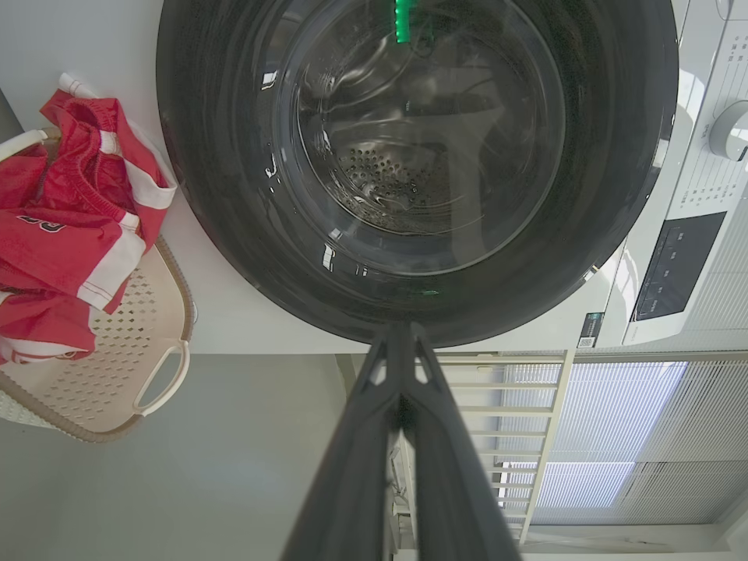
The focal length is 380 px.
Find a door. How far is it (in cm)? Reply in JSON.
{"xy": [228, 194], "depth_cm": 38.5}
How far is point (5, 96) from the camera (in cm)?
38.7
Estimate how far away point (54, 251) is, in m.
0.32
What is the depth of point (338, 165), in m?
0.43
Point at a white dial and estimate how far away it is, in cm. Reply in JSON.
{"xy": [735, 129], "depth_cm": 35.3}
